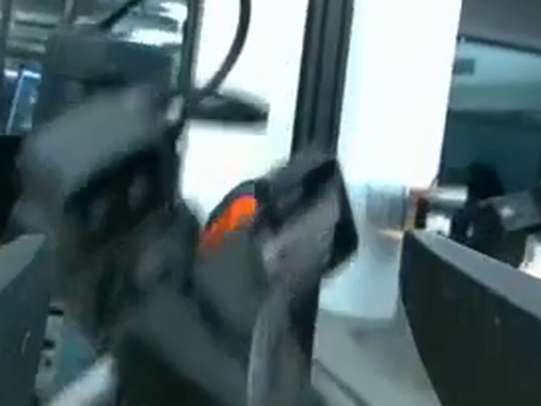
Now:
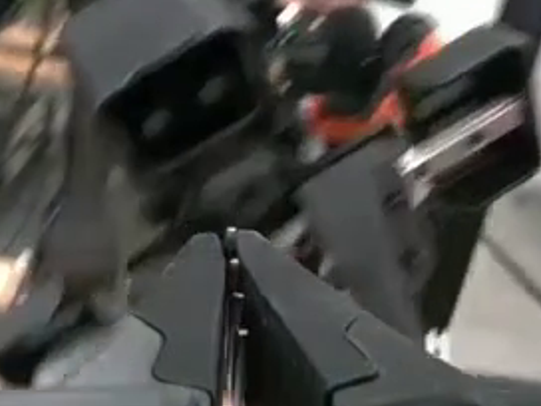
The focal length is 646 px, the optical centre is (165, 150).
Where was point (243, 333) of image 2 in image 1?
on the gripper
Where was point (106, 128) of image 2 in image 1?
moved
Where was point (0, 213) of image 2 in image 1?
out of view
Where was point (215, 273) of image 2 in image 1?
on the gripper
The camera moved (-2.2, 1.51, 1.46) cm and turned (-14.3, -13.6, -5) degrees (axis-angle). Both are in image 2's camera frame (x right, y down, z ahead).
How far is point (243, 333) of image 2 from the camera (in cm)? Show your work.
In image 1: it moves with the camera, so can't triangulate
Depth by eye ≈ 9.2 cm
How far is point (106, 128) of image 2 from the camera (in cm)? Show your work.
In image 1: it moved, so can't triangulate
Depth by eye ≈ 18.7 cm
